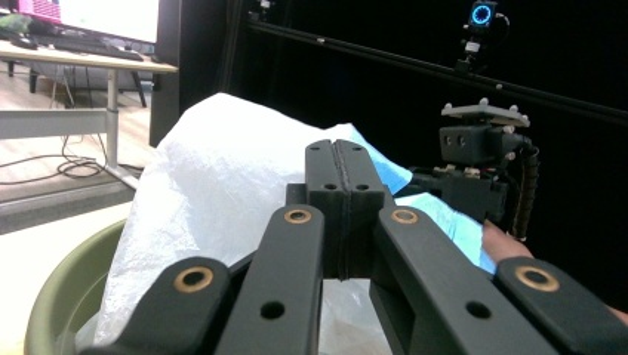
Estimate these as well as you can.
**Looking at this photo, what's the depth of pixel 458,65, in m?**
About 1.093 m.

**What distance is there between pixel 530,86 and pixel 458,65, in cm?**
About 23.3 cm.

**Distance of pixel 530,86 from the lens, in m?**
About 1.022 m.

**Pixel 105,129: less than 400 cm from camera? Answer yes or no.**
Yes.

